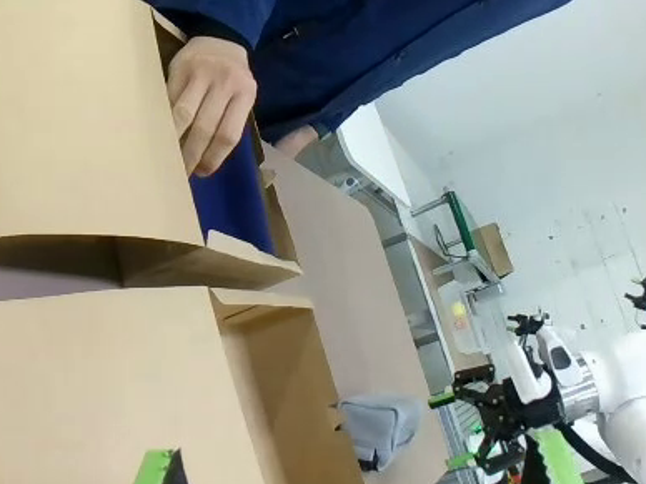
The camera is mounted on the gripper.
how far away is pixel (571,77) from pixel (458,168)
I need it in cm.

It's about 92.9 centimetres.

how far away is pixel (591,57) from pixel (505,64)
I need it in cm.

It's about 57.3 centimetres.

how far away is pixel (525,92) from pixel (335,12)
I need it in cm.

It's about 284.9 centimetres.

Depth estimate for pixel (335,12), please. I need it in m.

The camera is 0.770 metres from pixel (335,12).

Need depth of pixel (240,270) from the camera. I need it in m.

Somewhere near 0.526 metres.

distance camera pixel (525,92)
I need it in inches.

Roughly 130.4 inches from the viewpoint.

